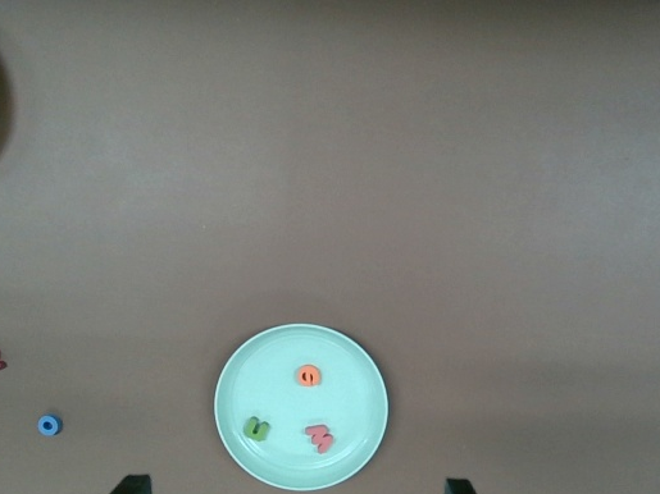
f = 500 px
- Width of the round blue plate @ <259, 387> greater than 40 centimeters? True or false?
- False.
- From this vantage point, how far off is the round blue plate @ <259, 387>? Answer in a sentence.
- The depth of the round blue plate @ <259, 387> is 23.0 inches.
